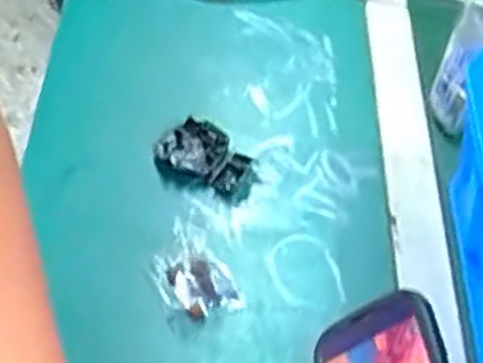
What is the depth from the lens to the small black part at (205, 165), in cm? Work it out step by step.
Opposite edges: (154, 145), (259, 180)
Physical size across the line of sight: about 9.0 cm
Size in the image = sqrt((259 - 154)^2 + (180 - 145)^2) = 111 px
Focal length: about 790 px
Depth = focal length * physical size / size in the image = 790 * 9.0 / 111 = 64.1 cm
